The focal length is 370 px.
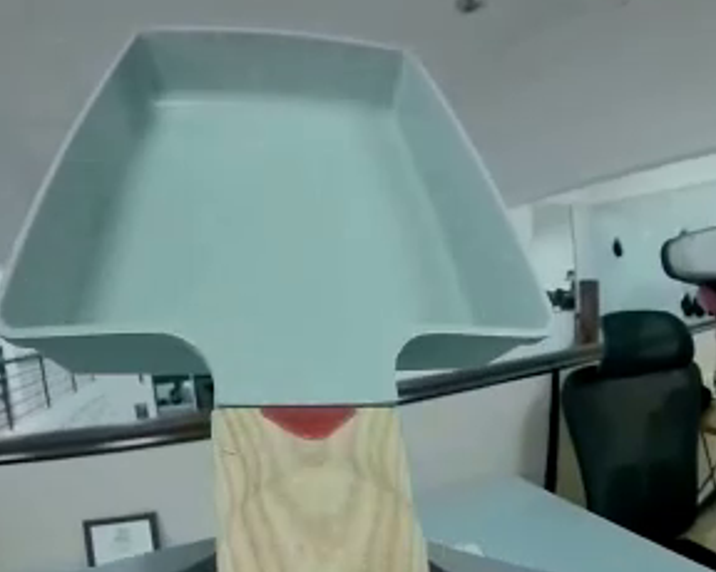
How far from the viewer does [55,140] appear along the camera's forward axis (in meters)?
3.17

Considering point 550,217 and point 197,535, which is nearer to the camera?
point 197,535

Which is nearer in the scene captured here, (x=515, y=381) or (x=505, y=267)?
(x=505, y=267)

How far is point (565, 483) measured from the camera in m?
1.02

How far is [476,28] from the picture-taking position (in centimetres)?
279.8

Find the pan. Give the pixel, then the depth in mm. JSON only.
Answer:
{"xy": [277, 210], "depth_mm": 164}

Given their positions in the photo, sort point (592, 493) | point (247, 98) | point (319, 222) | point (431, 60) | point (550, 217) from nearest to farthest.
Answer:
point (319, 222)
point (247, 98)
point (592, 493)
point (431, 60)
point (550, 217)

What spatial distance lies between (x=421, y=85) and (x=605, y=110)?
3.83 metres

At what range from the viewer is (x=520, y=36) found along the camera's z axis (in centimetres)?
286.5

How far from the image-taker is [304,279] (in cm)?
15.0

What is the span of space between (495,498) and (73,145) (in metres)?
0.97

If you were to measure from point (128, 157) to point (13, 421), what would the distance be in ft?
17.64

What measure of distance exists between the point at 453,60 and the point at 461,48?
154 mm

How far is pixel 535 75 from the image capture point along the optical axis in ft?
10.28

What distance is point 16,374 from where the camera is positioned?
3678 millimetres

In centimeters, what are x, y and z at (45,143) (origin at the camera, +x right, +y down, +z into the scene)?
(-318.2, -165.4, 313.1)

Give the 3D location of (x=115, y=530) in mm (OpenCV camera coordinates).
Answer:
(-468, 466, 536)

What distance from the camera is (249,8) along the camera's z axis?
2473 millimetres
